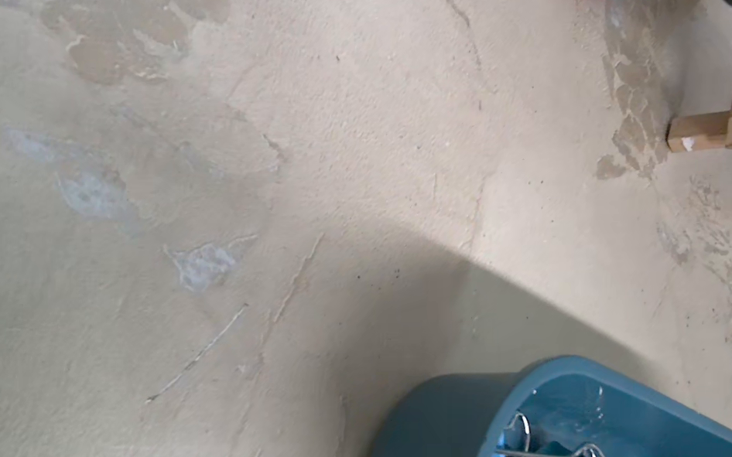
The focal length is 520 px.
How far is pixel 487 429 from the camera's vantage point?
135mm

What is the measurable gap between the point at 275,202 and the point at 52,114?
0.067 meters

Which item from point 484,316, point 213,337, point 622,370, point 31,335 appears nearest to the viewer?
point 31,335

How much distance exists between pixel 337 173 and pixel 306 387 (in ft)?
0.242

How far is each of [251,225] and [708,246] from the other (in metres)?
0.348

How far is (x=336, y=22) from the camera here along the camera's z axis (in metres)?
0.206

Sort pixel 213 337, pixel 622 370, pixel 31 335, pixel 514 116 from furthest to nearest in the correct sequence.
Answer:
pixel 622 370
pixel 514 116
pixel 213 337
pixel 31 335

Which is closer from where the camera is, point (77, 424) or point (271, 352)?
point (77, 424)

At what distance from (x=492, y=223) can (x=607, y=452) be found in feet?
0.458

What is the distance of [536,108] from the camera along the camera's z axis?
0.272 meters

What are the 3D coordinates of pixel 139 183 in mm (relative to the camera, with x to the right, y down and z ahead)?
(-66, -11, 156)

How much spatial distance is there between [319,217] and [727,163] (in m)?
0.372

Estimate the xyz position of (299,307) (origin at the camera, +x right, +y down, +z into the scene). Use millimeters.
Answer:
(-23, 27, 179)

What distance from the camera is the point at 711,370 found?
1.167 feet

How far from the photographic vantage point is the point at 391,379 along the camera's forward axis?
197mm

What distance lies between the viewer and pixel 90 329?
14.2cm

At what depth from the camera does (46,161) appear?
0.144 meters

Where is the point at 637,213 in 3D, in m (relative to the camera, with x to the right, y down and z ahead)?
(0.167, -0.007, 0.320)

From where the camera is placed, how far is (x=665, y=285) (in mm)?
330

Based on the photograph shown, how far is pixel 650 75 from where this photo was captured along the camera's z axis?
1.141ft

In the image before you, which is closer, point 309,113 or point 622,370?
point 309,113

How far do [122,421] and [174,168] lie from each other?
7.1 centimetres

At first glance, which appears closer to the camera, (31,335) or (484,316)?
(31,335)
